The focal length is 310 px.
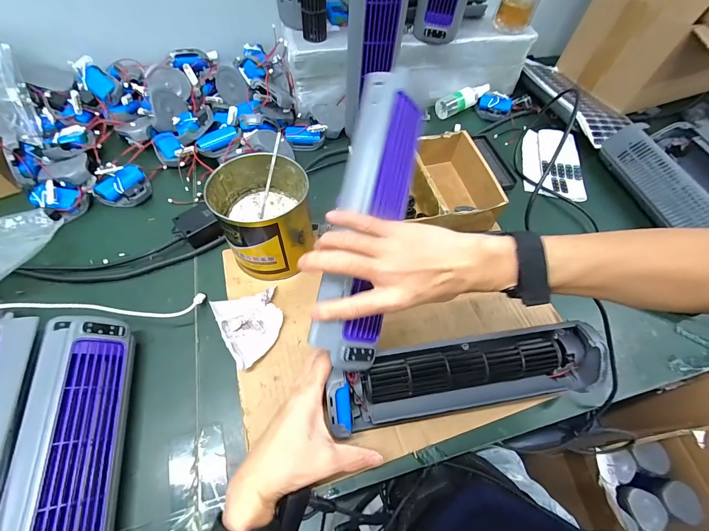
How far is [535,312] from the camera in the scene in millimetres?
449

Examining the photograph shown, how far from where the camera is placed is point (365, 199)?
0.296m

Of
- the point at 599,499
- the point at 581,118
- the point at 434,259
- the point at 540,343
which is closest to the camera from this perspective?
the point at 434,259

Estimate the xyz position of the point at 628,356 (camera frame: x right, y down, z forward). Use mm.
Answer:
(371, 124, 424)

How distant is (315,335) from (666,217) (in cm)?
63.1

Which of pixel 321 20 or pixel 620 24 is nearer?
pixel 321 20

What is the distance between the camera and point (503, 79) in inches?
27.21

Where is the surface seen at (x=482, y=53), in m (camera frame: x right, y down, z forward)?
(0.261, -0.431, 0.636)

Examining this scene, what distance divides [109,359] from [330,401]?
0.821 feet

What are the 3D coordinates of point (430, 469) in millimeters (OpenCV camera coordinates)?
(95, 257, 393)

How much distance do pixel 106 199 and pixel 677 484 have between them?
1273 millimetres

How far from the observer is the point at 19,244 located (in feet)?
1.380

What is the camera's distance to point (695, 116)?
742mm

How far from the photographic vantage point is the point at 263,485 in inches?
9.92

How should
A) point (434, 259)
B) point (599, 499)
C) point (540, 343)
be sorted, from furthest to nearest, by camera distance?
point (599, 499), point (540, 343), point (434, 259)

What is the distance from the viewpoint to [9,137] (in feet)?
1.506

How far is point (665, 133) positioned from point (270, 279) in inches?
30.95

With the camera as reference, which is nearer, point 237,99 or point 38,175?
point 38,175

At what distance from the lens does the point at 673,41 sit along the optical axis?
23.60 inches

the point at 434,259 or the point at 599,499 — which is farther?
the point at 599,499

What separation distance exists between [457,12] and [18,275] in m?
0.788

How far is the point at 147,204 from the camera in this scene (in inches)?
20.04

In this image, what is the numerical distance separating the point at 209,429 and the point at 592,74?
1.038m
